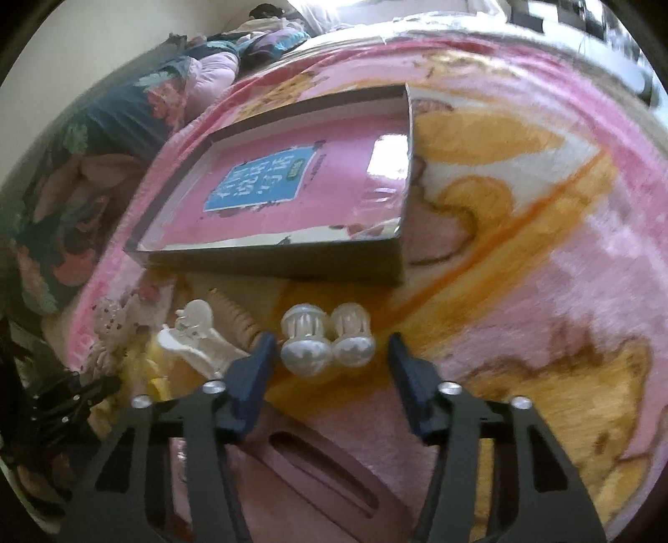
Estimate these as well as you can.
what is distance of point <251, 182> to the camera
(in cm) Its depth is about 24.8 centimetres.
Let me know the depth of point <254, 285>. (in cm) Roughly 17.7 centimetres.
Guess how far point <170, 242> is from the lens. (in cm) Roughly 25.1 centimetres.
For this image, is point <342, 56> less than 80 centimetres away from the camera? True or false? True
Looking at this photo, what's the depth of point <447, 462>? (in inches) That's 1.8 inches.
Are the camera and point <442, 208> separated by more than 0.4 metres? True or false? False
